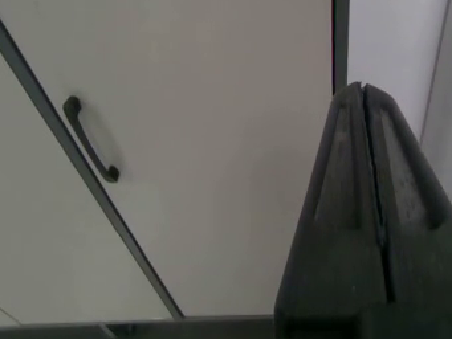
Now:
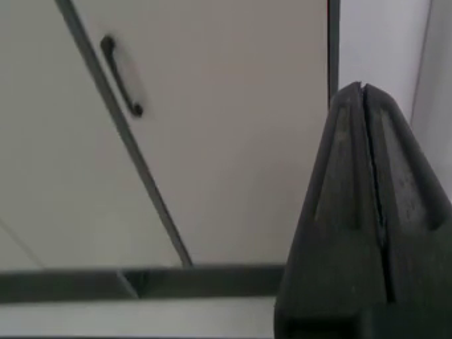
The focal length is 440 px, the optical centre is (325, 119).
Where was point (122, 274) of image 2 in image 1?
[106, 327]
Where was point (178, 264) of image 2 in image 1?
[167, 316]
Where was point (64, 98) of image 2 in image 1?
[26, 160]
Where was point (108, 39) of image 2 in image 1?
[72, 100]
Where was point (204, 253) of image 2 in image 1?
[194, 307]
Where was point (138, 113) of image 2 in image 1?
[113, 177]
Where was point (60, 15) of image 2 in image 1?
[12, 74]
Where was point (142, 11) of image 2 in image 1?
[110, 69]
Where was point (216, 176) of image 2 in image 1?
[206, 236]
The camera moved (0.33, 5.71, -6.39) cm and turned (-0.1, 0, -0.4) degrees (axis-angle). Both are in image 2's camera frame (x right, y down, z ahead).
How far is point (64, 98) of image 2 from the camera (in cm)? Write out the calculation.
In image 1: (26, 160)
Lens distortion: small
With the camera's turn undone = (26, 160) rotated by (0.1, 0, 0.4) degrees = (26, 157)
Shift in y = 157 - 98 = 59 px
Pixels from centre = 157 - 119 = 38 px
Depth = (focal length · move down - pixels from centre · move ahead) / shift = (440 · 5.71 - 38 · (-6.39)) / 59 = (2512.4 - (-242.82)) / 59 = 2755.22 / 59 = 46.7 cm
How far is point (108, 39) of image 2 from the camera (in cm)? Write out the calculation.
In image 1: (72, 100)
Lens distortion: small
With the camera's turn undone = (72, 100) rotated by (0.1, 0, 0.4) degrees = (72, 97)
Shift in y = 97 - 39 = 58 px
Pixels from centre = 97 - 119 = -22 px
Depth = (focal length · move down - pixels from centre · move ahead) / shift = (440 · 5.71 - (-22) · (-6.39)) / 58 = (2512.4 - 140.58) / 58 = 2371.82 / 58 = 40.9 cm
